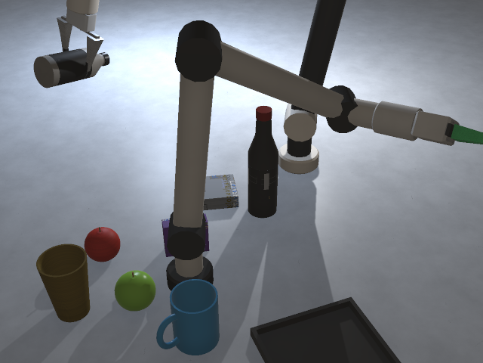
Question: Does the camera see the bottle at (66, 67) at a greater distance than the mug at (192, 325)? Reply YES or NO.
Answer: YES.

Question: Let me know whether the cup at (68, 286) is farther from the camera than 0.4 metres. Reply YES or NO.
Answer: YES.

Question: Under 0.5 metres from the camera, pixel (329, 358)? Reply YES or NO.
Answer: NO.

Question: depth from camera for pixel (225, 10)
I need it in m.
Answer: 2.27 metres.

